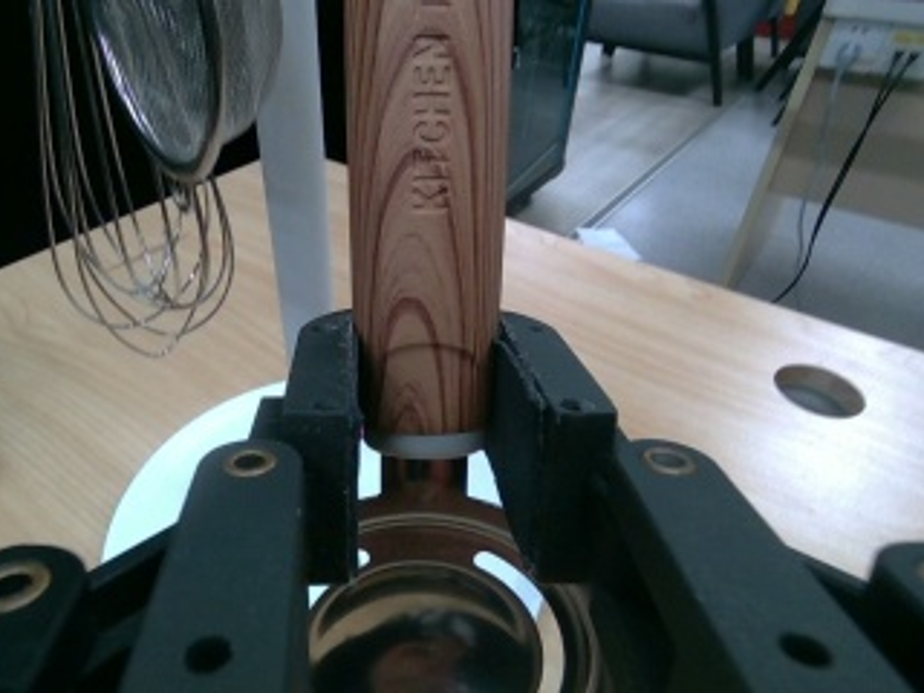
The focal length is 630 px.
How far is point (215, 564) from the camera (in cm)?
5.6
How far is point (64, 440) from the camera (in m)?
0.358
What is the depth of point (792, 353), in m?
0.420
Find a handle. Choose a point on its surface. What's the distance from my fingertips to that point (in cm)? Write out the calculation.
Where the fingertips would meet: pixel (434, 382), depth ≈ 11.2 cm
Handle: pixel (425, 203), depth ≈ 9.0 cm
Forward = object depth - fingertip depth = 9.0 - 11.2 = -2.2 cm
Right of the fingertips ≈ -0.3 cm
Down from the fingertips ≈ -2.7 cm
Total distance = √(forward² + right² + down²) = √((-2.2)² + (-0.3)² + (-2.7)²) = 3.5 cm
